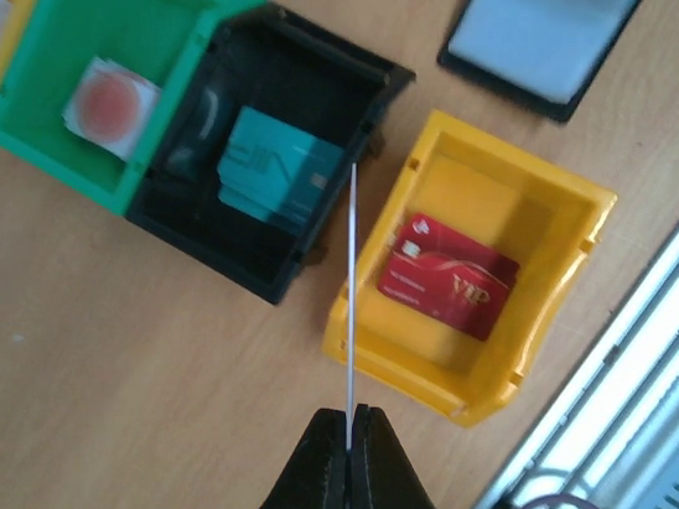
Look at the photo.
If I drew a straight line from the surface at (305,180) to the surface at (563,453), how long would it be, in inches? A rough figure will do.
11 inches
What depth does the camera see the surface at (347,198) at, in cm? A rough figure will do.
37 centimetres
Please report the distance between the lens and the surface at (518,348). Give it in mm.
290 millimetres
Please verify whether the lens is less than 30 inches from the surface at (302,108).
yes
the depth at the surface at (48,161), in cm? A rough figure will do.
33 centimetres
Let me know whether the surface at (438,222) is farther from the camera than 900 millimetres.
no
